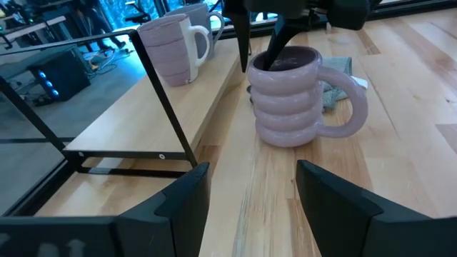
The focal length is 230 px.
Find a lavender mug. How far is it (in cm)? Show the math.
Pixel: (286, 90)
Edges: (253, 103), (357, 84)
Size in the image = √((357 - 253)² + (103 - 84)²) = 106 px
Physical size ≈ 11.1 cm
Distance = focal length × physical size / size in the image = 230 × 11.1 / 106 = 24.1 cm
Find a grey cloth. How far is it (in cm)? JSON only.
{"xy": [340, 63], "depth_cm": 41.3}
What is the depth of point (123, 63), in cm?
371.5
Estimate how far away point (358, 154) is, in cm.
26.9
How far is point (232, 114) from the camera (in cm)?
39.0
